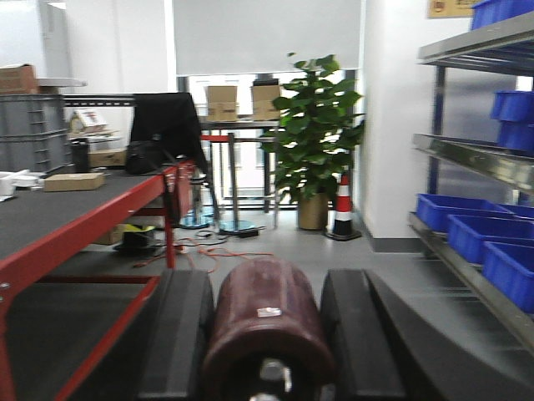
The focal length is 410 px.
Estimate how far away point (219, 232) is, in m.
3.33
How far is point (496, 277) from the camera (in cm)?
172.2
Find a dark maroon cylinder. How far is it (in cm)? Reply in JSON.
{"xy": [267, 327], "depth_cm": 8.8}
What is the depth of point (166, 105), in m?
2.42
